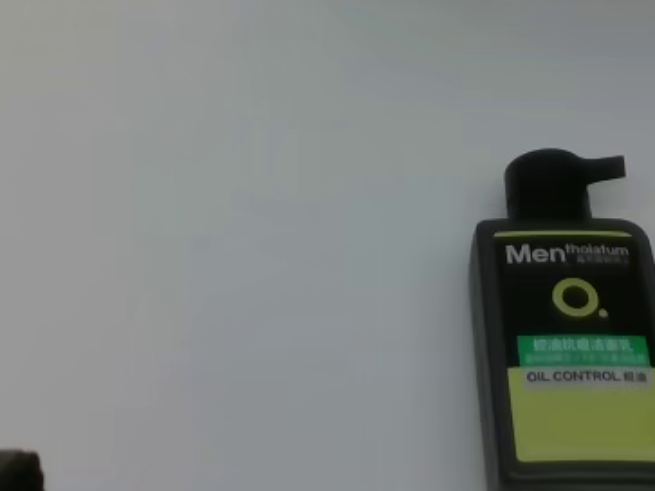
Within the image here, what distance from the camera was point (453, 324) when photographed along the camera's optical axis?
1.409 ft

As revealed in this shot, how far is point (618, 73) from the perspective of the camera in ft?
1.643

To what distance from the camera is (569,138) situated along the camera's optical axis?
0.480m

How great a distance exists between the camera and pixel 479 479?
39.4cm

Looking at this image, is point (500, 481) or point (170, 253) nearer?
point (500, 481)

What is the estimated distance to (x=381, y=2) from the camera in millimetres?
529

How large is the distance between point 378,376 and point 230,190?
10.7cm

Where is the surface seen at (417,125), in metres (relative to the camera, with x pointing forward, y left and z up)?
(0.486, -0.040, 0.054)

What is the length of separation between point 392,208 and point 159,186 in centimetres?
10.0

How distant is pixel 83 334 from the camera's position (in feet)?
1.413

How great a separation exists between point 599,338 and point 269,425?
12.4 centimetres

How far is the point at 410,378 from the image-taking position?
417 millimetres

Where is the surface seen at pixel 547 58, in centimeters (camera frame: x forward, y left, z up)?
(50.7, -10.3, 8.7)

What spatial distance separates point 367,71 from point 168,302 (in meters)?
0.147

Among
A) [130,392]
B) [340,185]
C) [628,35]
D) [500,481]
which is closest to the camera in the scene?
[500,481]

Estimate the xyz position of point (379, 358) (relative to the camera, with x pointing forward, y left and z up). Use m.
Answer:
(0.422, -0.020, -0.043)

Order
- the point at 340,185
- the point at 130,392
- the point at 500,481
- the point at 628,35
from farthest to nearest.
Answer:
the point at 628,35, the point at 340,185, the point at 130,392, the point at 500,481

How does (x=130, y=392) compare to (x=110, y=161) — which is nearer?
(x=130, y=392)

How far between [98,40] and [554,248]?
244mm

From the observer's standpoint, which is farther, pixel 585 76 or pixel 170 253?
pixel 585 76

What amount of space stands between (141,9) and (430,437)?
0.841 ft

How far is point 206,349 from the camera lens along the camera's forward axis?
42.6 cm

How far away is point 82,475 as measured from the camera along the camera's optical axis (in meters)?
0.399
